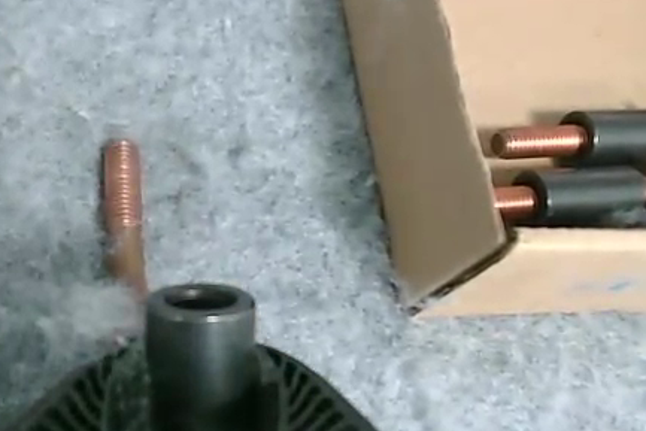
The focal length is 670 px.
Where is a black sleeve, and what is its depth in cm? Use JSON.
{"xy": [200, 401], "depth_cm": 11.4}
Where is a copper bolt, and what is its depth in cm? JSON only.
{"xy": [123, 224], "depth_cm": 16.9}
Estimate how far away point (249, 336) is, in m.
0.12
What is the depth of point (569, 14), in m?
0.24
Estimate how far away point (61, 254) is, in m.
0.17
